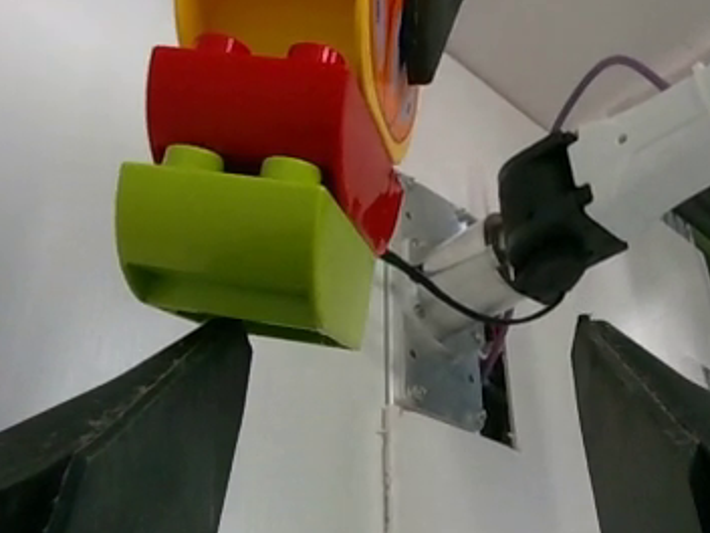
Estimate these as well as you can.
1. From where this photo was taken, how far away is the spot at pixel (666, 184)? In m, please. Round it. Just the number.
0.44
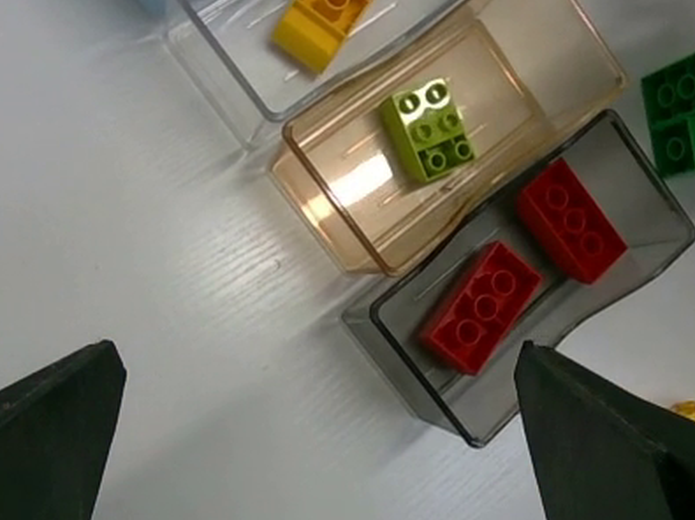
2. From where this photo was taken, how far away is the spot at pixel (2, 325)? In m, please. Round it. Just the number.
0.31
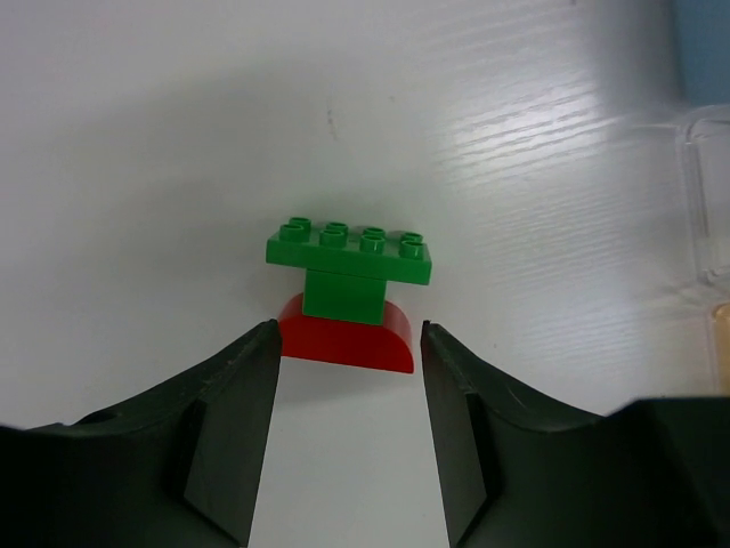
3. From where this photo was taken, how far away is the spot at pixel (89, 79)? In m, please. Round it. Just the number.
0.19
